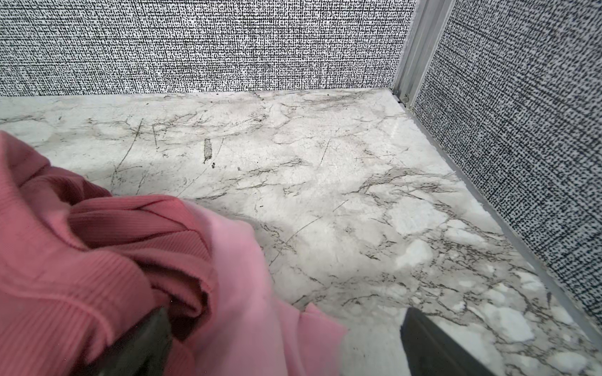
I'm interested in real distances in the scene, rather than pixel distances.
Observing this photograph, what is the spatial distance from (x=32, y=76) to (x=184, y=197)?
395 millimetres

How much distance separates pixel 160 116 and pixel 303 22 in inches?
10.31

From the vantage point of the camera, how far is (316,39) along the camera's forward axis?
0.400 m

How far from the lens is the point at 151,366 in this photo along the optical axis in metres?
0.080

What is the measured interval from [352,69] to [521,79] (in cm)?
23.9

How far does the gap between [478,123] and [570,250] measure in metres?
0.167

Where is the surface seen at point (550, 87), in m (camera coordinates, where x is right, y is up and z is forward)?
(0.250, 0.095, 0.254)

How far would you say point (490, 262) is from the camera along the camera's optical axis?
0.692 feet

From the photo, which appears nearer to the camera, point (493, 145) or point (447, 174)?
point (447, 174)

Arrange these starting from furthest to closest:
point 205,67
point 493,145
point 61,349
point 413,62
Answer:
point 413,62, point 205,67, point 493,145, point 61,349

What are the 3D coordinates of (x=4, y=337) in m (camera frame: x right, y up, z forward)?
(-0.078, -0.037, 0.058)

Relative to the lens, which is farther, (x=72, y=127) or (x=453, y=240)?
(x=72, y=127)

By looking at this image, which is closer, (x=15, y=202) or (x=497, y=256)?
(x=15, y=202)

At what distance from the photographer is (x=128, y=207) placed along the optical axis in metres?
0.138

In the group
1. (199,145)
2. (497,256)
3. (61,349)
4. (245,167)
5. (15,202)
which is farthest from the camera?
(199,145)

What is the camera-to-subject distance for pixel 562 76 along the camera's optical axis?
9.62 inches

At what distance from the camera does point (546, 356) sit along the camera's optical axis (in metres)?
0.168

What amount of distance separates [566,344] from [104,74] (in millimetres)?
619

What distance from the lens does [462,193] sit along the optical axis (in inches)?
10.39

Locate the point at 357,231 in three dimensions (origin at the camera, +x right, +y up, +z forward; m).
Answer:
(0.051, -0.038, 0.223)

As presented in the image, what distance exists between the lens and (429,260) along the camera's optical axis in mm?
208

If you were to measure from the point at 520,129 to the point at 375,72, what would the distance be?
0.244 m

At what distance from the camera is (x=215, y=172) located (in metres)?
0.262
